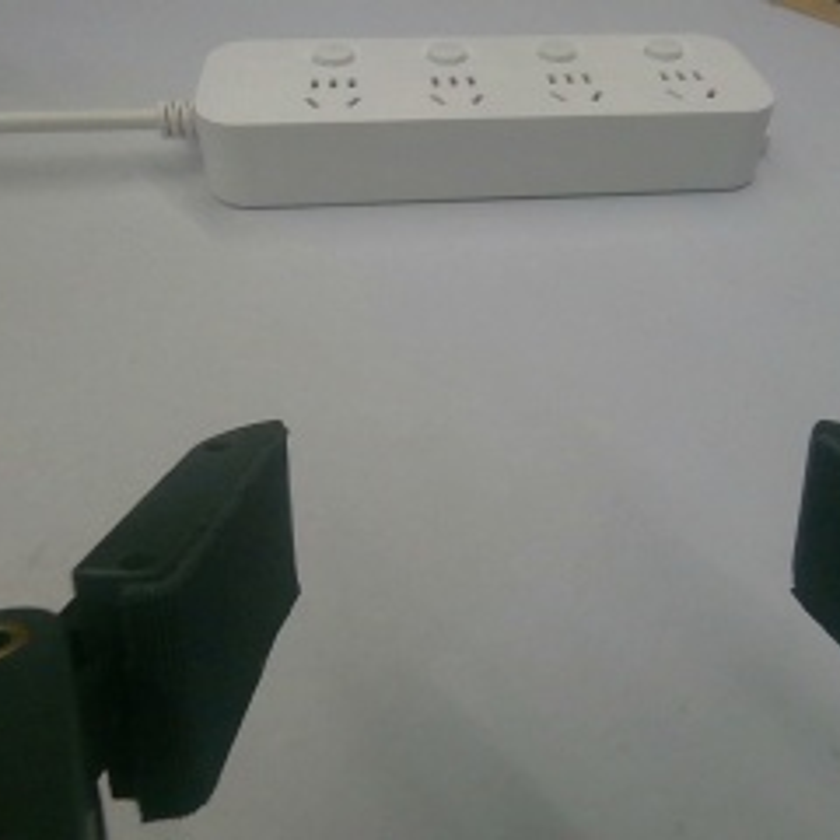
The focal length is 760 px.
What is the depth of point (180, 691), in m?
0.07
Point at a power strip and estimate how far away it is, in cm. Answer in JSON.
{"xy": [449, 117], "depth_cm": 25.0}
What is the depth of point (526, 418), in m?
0.20
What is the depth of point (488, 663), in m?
0.16
